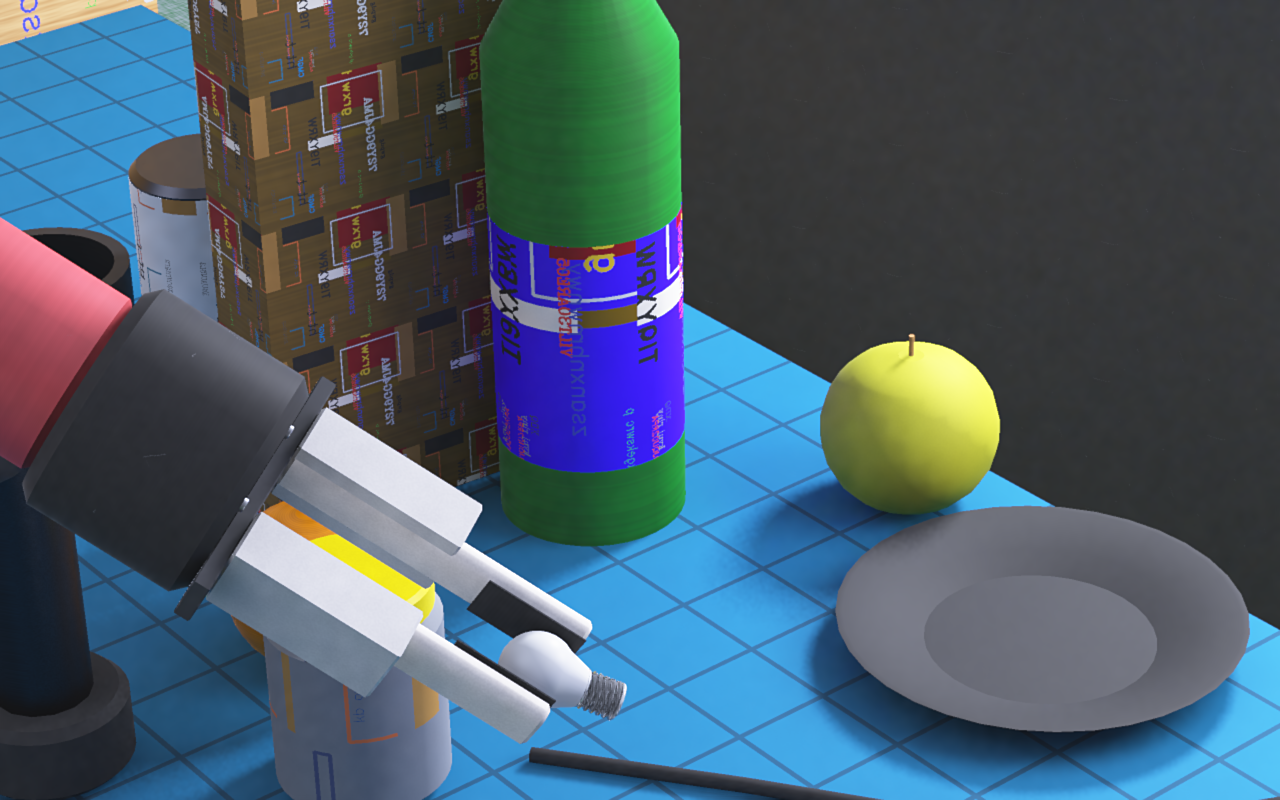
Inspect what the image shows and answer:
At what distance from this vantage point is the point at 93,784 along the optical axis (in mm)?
1293

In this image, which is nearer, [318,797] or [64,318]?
[64,318]

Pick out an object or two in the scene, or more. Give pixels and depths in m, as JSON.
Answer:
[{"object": "bulb", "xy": [562, 674], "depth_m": 1.035}]

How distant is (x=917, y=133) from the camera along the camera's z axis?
189.0 centimetres

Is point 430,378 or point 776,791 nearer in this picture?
point 776,791

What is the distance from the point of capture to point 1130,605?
1397 millimetres

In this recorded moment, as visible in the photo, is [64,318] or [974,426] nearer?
[64,318]

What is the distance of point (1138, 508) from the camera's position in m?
1.842

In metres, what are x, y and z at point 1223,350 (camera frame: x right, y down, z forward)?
(0.324, -0.027, 1.742)

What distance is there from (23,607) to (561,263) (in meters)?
0.286

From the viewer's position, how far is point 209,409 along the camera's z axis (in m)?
0.994

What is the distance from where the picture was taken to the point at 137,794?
1.296 metres

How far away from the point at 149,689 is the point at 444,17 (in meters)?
0.323

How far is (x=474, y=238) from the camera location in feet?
4.763

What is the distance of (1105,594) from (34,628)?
47.4cm

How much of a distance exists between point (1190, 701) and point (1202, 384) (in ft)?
1.585

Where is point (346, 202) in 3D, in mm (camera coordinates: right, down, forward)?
(-131, -88, 1402)

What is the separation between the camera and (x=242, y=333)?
4.705ft
